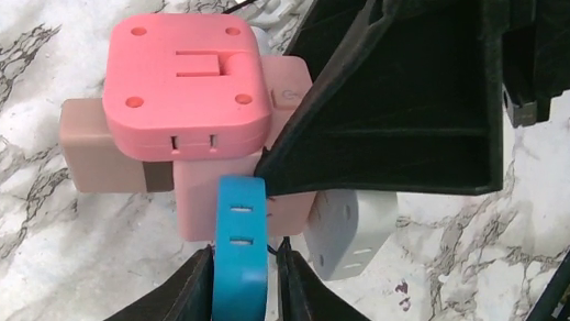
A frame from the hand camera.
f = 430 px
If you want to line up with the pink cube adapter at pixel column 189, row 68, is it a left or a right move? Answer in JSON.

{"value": "left"}

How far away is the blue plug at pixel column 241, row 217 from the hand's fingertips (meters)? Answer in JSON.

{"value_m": 0.018}

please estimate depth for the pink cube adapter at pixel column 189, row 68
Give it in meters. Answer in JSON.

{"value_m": 0.153}

